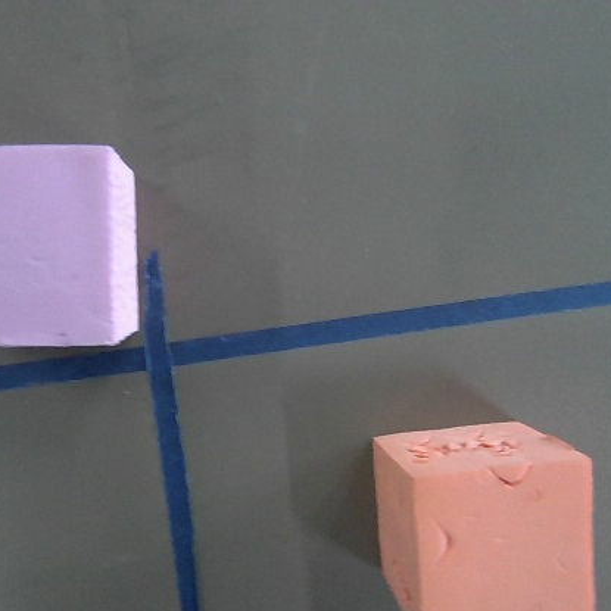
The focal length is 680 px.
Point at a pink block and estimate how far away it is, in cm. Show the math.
Position in the image: (18, 256)
Endpoints: (15, 146), (17, 345)
Span in pixels = √((17 - 15)² + (345 - 146)²) = 199 px
Physical span ≈ 5.8 cm
Depth = focal length × physical span / span in pixels = 680 × 5.8 / 199 = 19.8 cm
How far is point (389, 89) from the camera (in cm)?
26.4
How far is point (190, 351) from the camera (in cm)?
26.9
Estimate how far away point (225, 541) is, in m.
0.28
